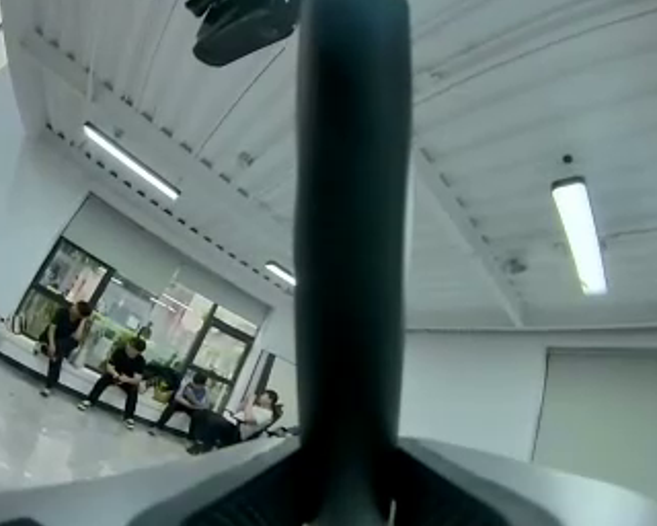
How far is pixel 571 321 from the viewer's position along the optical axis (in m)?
2.557

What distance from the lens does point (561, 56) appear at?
1.055 meters

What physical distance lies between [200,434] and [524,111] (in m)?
4.566

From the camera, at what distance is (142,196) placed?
3.930m

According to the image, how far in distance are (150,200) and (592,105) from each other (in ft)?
15.402

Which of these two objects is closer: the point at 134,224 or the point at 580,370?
the point at 580,370

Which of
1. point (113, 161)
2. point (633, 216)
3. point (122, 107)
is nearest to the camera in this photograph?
point (633, 216)

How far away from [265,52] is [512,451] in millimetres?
3945

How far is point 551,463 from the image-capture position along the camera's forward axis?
2174 mm

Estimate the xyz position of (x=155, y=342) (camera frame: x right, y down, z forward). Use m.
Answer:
(-2.444, 1.078, 3.978)

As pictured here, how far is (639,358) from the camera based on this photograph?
205.6 cm

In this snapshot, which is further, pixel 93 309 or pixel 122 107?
pixel 93 309

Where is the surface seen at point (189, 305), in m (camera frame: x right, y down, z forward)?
(-2.038, 0.600, 4.333)

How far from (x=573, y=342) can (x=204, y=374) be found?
4.777 metres

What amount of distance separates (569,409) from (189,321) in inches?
191.26

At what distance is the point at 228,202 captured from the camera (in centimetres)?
299.2

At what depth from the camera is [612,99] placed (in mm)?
1069

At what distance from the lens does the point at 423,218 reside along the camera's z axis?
2423 millimetres

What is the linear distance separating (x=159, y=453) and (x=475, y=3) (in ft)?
14.881

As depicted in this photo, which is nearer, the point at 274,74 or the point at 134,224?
the point at 274,74

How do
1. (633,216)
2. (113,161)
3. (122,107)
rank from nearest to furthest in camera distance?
(633,216) < (122,107) < (113,161)

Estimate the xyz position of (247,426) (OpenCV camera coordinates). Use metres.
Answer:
(-1.045, 2.031, 3.535)

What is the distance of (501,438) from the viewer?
261.8 centimetres
